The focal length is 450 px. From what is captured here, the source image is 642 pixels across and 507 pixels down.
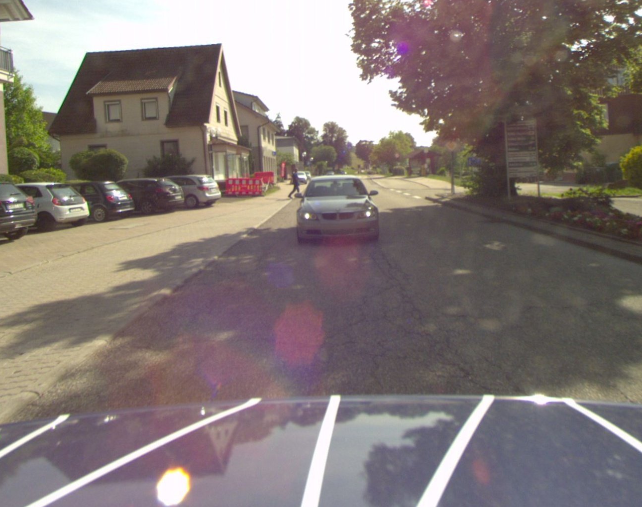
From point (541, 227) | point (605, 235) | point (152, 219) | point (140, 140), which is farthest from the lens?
point (140, 140)

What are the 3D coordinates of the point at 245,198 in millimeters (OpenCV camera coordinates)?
(-4491, -3367, 26790)

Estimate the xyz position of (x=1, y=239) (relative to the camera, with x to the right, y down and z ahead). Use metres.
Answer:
(-8.29, -0.45, 12.20)

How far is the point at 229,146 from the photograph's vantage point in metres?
28.8

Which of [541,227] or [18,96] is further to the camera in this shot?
[18,96]

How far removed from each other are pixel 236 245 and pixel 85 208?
7.43m

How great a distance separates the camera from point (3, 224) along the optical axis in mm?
11411

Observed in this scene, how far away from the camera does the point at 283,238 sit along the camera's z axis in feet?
38.2

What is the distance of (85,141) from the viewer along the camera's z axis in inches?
1096

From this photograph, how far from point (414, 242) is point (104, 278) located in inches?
244

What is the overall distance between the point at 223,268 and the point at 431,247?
13.9ft

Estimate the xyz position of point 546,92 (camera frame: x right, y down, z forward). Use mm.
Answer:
(7024, -4996, 13225)

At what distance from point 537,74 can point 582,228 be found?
28.4ft

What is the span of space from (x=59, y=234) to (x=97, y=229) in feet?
3.67

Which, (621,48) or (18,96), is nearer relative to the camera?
(621,48)

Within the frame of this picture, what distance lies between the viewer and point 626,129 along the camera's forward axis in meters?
37.1

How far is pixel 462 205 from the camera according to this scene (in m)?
16.6

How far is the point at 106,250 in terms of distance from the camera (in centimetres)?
1092

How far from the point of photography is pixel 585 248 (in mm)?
8070

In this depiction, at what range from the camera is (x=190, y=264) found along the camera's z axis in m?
8.90

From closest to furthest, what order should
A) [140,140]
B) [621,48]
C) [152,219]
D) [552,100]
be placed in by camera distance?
[621,48]
[552,100]
[152,219]
[140,140]

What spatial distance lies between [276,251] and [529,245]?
5.18 metres

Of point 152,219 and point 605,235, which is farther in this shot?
point 152,219
